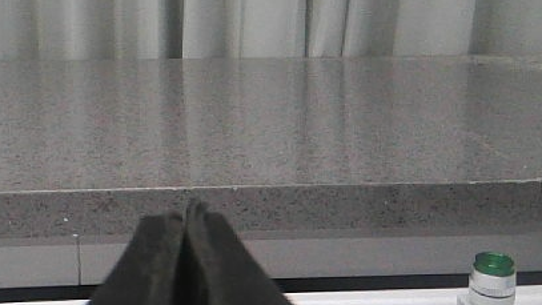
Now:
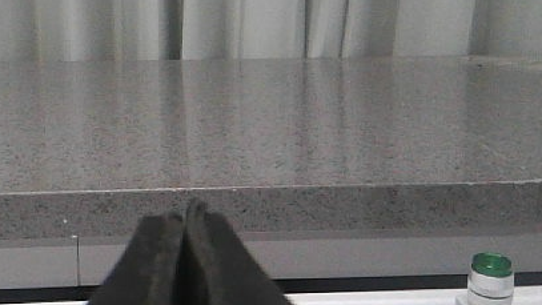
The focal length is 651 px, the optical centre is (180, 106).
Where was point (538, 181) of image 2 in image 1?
[540, 180]
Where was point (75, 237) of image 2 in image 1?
[75, 236]
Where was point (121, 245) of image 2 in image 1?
[122, 244]
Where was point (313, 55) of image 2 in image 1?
[314, 54]
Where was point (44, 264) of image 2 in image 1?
[45, 263]
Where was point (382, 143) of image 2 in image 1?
[383, 142]
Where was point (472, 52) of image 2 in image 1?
[472, 51]
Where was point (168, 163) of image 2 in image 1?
[169, 162]
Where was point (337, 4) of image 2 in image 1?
[338, 4]
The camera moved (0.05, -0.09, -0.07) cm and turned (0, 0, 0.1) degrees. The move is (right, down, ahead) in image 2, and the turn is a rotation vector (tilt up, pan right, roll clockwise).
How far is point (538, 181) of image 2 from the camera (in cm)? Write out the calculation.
Match in image 1: (540, 180)
Lens distortion: small
With the camera's turn undone = (540, 180) rotated by (0, 0, -0.1) degrees = (540, 179)
Shift in x = 540 - 538 = 2 px, too small to triangulate
Estimated depth ≈ 52.3 cm
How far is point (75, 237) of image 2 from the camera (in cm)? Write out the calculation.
Match in image 1: (75, 236)
Lens distortion: small
With the camera's turn undone = (75, 236) rotated by (0, 0, -0.1) degrees = (75, 236)
Shift in y = 236 - 237 = -1 px, too small to triangulate
Estimated depth ≈ 52.4 cm
